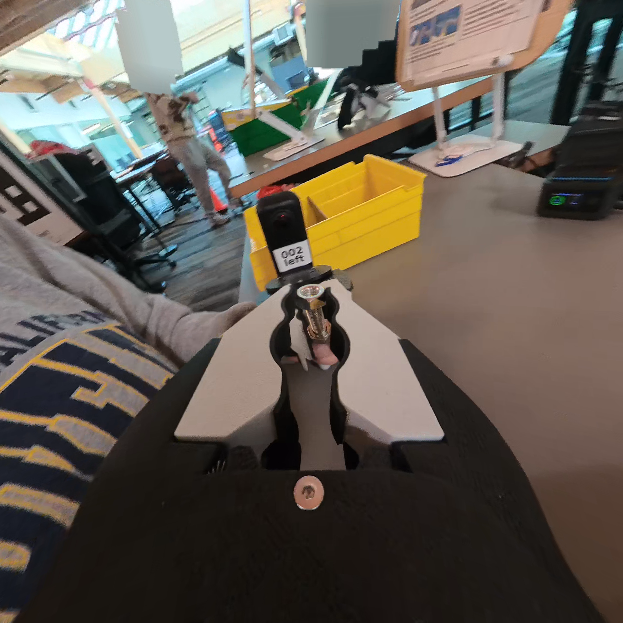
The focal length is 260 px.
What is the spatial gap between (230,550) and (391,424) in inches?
1.67

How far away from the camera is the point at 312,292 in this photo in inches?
5.82

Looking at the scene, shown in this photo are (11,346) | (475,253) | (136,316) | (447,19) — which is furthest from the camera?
(447,19)

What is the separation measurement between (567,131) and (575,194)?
29.4 centimetres

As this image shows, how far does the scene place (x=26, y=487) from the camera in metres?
0.16

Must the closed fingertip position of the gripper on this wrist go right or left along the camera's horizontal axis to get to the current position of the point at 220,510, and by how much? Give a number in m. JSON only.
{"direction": "left", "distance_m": 0.016}

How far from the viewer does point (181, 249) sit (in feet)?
10.05

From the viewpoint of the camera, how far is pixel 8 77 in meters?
4.58

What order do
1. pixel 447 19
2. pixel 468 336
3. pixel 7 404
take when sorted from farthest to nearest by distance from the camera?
pixel 447 19, pixel 468 336, pixel 7 404

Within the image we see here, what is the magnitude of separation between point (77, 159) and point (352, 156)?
2360 mm

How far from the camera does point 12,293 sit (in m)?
0.23

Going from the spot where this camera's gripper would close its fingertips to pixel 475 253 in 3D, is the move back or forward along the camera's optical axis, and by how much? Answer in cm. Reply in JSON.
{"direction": "forward", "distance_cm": 22.3}

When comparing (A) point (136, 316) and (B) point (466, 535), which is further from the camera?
(A) point (136, 316)

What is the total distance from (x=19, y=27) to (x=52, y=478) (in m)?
6.85

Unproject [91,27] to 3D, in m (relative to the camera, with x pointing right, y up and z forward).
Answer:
(-3.760, 4.857, 4.464)

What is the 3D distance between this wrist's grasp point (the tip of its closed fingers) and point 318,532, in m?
0.12

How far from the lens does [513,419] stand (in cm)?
21.9

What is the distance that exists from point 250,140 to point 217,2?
5.76m

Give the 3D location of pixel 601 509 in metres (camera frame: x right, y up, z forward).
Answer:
(0.186, -0.127, 0.168)

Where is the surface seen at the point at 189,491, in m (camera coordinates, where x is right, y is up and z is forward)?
(-0.024, -0.035, 0.050)

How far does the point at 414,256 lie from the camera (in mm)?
418

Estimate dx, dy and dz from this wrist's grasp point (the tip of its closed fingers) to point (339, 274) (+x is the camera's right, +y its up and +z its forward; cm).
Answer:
(2.7, 2.3, 10.2)

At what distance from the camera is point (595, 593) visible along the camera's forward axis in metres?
0.15

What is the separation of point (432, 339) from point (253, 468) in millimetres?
286

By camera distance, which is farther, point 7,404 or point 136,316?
point 136,316

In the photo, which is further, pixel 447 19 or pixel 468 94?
pixel 468 94

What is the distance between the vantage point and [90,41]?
4692mm
